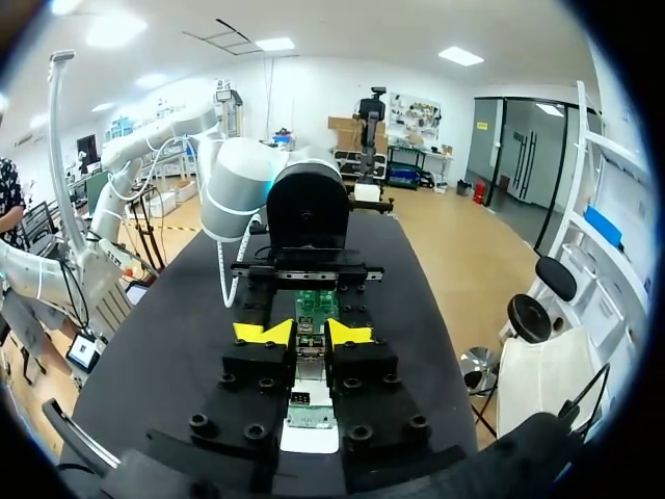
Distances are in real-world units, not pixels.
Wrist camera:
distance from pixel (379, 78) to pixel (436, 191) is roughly 233 cm
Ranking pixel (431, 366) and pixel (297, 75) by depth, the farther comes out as pixel (297, 75).
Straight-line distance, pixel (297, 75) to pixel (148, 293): 390 cm.
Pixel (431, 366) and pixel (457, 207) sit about 353 cm from each other.
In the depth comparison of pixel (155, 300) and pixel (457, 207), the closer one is pixel (155, 300).
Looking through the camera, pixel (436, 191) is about 361 cm away.
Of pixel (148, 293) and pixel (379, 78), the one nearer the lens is pixel (148, 293).
